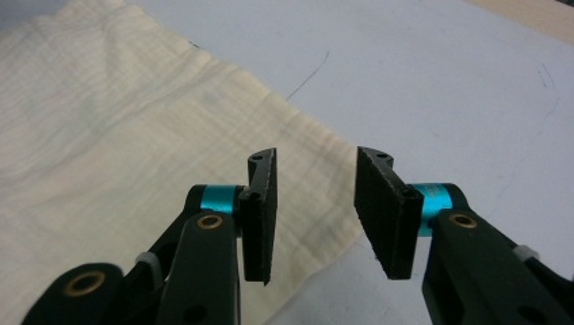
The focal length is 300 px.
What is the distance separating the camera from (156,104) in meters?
0.188

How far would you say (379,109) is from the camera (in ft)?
0.593

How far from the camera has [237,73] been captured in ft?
0.650

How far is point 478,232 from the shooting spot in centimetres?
6.4

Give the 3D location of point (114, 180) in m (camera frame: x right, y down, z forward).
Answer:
(-0.097, 0.011, 0.165)

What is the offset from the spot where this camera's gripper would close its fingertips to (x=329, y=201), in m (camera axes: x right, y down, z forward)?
(0.014, 0.014, 0.043)

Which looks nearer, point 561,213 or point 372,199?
point 372,199

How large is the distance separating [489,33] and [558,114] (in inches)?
2.91

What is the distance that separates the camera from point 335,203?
6.06 inches

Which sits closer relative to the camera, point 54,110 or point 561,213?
point 561,213

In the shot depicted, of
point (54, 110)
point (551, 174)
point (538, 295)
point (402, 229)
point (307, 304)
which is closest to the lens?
point (538, 295)

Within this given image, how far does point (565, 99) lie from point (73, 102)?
31.1 centimetres

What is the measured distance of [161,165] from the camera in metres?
0.168

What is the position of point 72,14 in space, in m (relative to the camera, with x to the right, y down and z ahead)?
(-0.172, -0.119, 0.235)

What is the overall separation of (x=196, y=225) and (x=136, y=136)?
134 mm

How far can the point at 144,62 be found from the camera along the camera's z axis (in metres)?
0.206

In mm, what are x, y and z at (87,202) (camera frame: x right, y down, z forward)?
(-108, 22, 159)

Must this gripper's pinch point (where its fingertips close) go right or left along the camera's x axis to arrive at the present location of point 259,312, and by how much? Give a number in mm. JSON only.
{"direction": "left", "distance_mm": 21}

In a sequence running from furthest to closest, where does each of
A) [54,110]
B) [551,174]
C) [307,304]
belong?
[54,110] → [551,174] → [307,304]

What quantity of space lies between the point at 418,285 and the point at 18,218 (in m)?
0.207

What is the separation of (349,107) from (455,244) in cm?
13.2

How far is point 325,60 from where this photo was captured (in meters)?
0.201

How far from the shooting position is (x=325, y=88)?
0.623 ft

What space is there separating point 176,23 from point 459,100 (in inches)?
8.20

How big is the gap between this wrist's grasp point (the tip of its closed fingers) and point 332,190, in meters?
0.048

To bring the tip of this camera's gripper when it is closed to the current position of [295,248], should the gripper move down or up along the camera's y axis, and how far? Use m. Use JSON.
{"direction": "down", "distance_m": 0.036}
